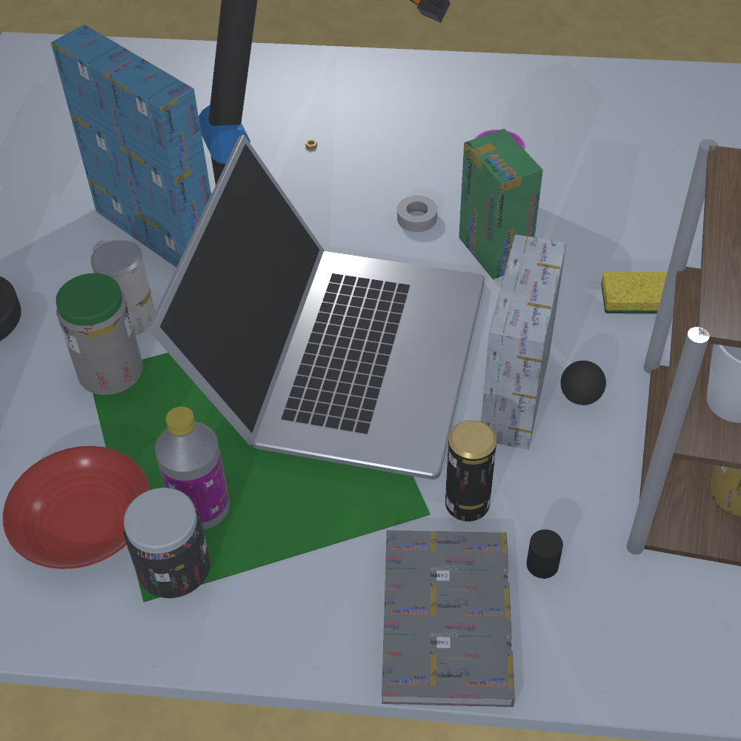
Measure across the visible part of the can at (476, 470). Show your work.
Actual span: about 5.2 cm
Edge pixels: (446, 469), (493, 472)
Apparent span = sqrt((493 - 446)^2 + (472 - 469)^2) = 47 px
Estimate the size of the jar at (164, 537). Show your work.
Actual span: about 12.7 cm
Edge pixels: (149, 490), (184, 594)
Apparent span = sqrt((184 - 149)^2 + (594 - 490)^2) = 110 px
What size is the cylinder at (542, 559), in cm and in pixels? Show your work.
Actual span: about 5.5 cm
Edge pixels: (539, 577), (549, 530)
Apparent span = sqrt((549 - 539)^2 + (577 - 530)^2) = 48 px
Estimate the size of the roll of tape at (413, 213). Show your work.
Actual span: about 5.7 cm
Edge pixels: (397, 213), (436, 213)
Apparent span = 436 - 397 = 39 px
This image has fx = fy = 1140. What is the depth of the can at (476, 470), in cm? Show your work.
Depth = focal length * actual span / apparent span = 1140 * 5.2 / 47 = 126.1 cm
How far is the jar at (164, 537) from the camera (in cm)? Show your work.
Depth = focal length * actual span / apparent span = 1140 * 12.7 / 110 = 131.6 cm
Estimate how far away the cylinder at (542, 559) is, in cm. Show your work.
Depth = focal length * actual span / apparent span = 1140 * 5.5 / 48 = 130.6 cm
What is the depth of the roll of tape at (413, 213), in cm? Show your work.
Depth = focal length * actual span / apparent span = 1140 * 5.7 / 39 = 166.6 cm
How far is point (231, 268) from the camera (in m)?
1.429
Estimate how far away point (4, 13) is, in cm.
363.4
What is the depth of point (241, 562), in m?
1.317
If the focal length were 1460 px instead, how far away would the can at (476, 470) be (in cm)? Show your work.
Depth = focal length * actual span / apparent span = 1460 * 5.2 / 47 = 161.5 cm
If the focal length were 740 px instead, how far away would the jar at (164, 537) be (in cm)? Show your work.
Depth = focal length * actual span / apparent span = 740 * 12.7 / 110 = 85.4 cm
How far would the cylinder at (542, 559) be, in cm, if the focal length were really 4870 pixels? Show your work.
Depth = focal length * actual span / apparent span = 4870 * 5.5 / 48 = 558.0 cm
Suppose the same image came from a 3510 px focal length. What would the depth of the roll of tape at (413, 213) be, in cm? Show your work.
Depth = focal length * actual span / apparent span = 3510 * 5.7 / 39 = 513.0 cm
